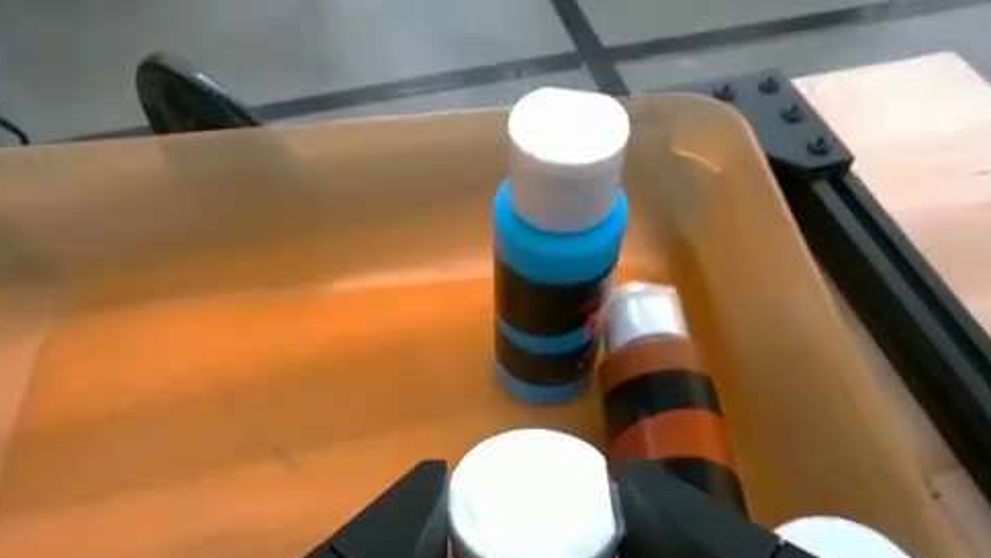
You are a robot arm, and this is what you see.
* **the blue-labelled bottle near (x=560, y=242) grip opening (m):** 0.03
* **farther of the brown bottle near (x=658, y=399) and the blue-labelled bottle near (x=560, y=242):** brown bottle
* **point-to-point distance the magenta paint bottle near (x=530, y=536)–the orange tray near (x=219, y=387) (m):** 0.18
